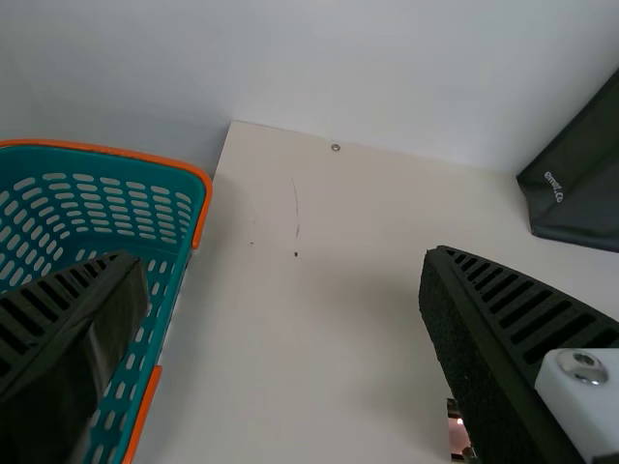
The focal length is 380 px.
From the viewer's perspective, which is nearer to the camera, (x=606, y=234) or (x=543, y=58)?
(x=543, y=58)

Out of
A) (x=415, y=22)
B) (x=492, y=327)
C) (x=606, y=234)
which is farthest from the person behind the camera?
(x=606, y=234)

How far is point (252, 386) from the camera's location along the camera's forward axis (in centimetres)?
39.0

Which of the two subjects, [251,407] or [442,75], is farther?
[442,75]

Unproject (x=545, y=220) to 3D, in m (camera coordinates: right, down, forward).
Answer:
(0.355, -0.008, 0.564)

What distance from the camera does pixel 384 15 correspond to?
45.3cm

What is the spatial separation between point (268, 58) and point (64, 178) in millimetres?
316

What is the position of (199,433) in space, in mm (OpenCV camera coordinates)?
(-106, 199, 359)

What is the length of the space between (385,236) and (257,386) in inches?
10.13

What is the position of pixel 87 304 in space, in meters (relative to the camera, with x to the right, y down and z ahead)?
(-0.052, 0.018, 0.088)

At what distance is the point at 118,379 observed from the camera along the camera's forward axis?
0.496 metres

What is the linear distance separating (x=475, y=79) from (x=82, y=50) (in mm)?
545

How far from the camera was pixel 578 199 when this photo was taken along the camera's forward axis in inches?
20.37

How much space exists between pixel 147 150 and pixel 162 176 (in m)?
0.216

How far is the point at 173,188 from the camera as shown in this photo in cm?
49.9

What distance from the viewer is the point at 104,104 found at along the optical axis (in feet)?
1.953

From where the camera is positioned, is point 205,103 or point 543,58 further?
point 205,103

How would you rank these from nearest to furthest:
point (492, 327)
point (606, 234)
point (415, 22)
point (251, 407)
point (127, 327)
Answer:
point (492, 327) < point (127, 327) < point (251, 407) < point (415, 22) < point (606, 234)

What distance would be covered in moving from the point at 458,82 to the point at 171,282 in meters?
0.447

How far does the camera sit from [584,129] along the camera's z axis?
1.655 feet

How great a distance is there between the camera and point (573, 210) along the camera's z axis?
53.3cm

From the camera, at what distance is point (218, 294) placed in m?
0.438

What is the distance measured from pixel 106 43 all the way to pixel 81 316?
555 mm
